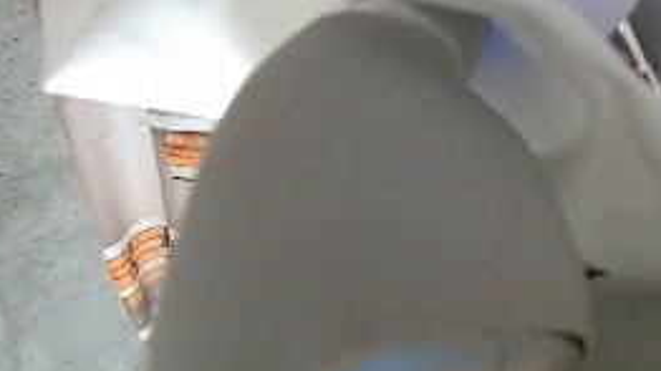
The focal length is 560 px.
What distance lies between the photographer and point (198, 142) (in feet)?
2.563

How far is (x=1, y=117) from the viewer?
3.234 feet

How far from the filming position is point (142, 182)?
0.893 m

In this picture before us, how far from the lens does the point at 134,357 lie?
121.6cm

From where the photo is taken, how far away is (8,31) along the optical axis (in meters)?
0.973

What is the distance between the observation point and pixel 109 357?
3.858 feet

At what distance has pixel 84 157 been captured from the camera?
2.929ft

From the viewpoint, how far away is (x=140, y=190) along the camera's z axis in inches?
35.45
